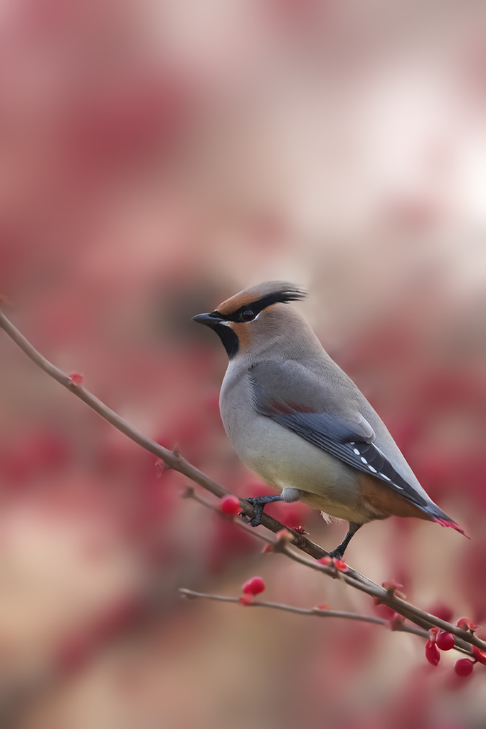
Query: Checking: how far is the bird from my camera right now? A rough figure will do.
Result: 52 centimeters
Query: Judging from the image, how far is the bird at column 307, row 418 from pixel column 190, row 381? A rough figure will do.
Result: 9 centimeters
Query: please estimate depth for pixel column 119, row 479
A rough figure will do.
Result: 54 centimeters
